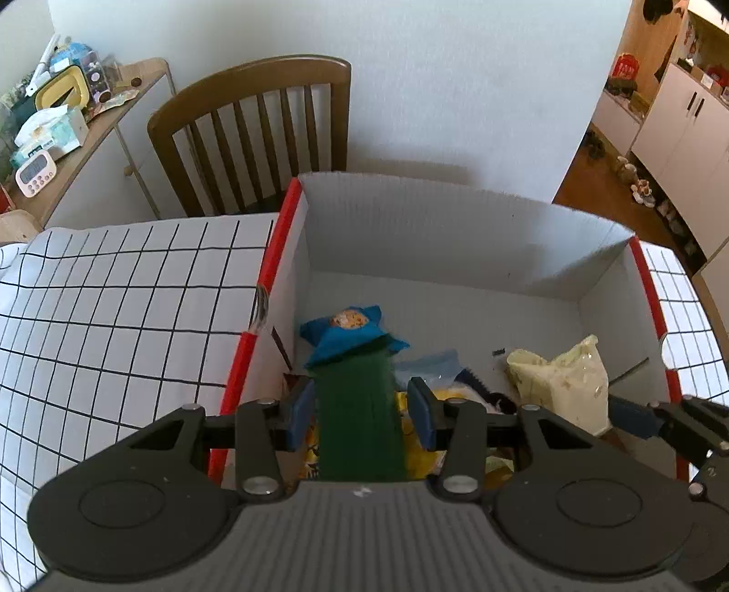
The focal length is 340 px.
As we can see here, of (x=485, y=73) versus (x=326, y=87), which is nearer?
(x=326, y=87)

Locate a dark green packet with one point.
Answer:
(358, 410)

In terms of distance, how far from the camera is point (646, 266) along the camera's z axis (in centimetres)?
19.7

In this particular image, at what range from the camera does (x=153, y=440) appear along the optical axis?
2.86 inches

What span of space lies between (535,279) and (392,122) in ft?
2.581

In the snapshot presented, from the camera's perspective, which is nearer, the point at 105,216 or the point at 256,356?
the point at 256,356

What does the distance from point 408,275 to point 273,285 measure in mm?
149

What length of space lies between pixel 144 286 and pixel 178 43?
2.476 feet

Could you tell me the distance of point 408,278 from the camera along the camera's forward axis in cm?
30.5

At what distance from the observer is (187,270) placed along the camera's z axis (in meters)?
0.311

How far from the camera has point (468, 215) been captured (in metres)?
0.238

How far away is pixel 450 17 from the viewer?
595 mm

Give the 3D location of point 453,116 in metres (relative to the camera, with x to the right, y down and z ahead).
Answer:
(0.271, -0.545, 0.863)

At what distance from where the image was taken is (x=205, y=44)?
0.615 m

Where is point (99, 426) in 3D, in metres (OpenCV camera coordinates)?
(-0.235, 0.111, 0.224)

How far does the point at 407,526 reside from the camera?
4.9 cm

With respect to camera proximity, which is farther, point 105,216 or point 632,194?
point 632,194

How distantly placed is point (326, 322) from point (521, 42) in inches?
36.30
